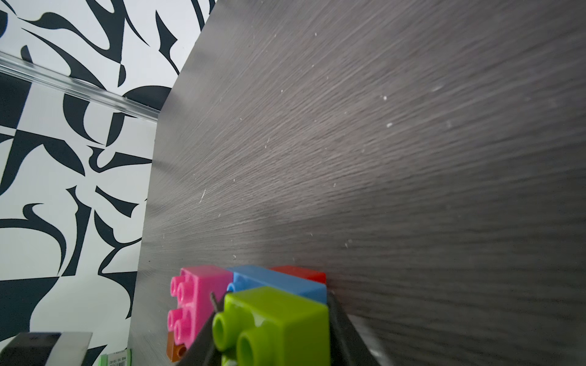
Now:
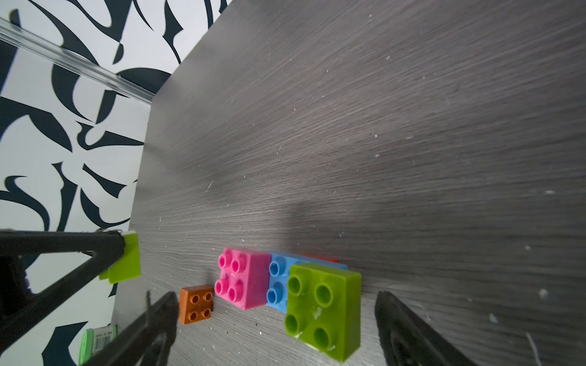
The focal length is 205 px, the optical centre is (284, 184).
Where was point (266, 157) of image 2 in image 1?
[255, 154]
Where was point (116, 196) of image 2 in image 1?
[129, 215]
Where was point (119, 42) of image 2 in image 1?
[120, 63]
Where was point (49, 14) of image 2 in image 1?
[55, 46]
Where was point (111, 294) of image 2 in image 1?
[127, 316]
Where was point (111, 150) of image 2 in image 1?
[122, 171]
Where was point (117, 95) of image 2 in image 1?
[125, 116]
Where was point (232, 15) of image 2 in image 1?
[220, 9]
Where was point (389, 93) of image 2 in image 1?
[399, 34]
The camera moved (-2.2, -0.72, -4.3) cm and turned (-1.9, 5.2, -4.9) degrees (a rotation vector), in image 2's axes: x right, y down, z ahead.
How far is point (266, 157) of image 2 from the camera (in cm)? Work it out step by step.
Match in image 1: (255, 154)
Lens distortion: small
Without the rotation = (255, 154) rotated by (1.9, -5.2, 4.9) degrees = (239, 143)
Shift in x = 239 − 266 = -27 px
Pixels from centre = 239 − 284 = -45 px
Depth = (focal length × move right − pixels from centre × move ahead) ÷ shift = (205 × (-2.2) − (-45) × (-4.3)) ÷ (-27) = (-451 − 193.5) ÷ (-27) = -644.5 ÷ (-27) = 23.9 cm
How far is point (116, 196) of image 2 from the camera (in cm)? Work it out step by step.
Match in image 1: (129, 215)
Lens distortion: small
Without the rotation = (129, 215) rotated by (1.9, -5.2, 4.9) degrees = (96, 195)
Shift in x = 96 − 116 = -20 px
Pixels from centre = 96 − 284 = -188 px
Depth = (focal length × move right − pixels from centre × move ahead) ÷ shift = (205 × (-2.2) − (-188) × (-4.3)) ÷ (-20) = (-451 − 808.4) ÷ (-20) = -1259.4 ÷ (-20) = 63.0 cm
